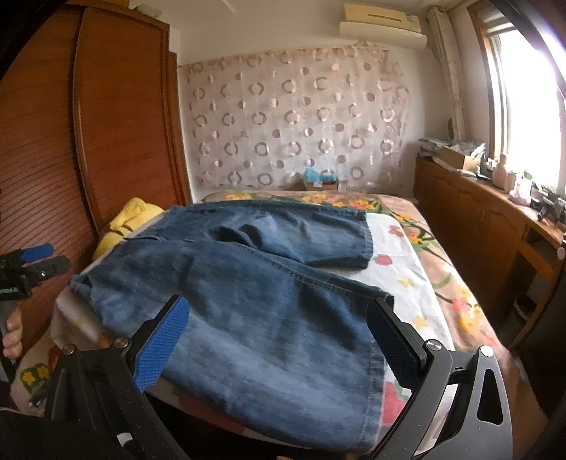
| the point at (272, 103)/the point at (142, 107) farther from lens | The point at (272, 103) |
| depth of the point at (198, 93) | 185 cm |
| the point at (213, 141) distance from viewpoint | 210 cm |
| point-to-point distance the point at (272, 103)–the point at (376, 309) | 217 cm |
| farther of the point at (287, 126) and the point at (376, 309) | The point at (287, 126) |
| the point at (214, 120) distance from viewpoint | 198 cm |
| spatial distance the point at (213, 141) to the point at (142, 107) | 122 cm |
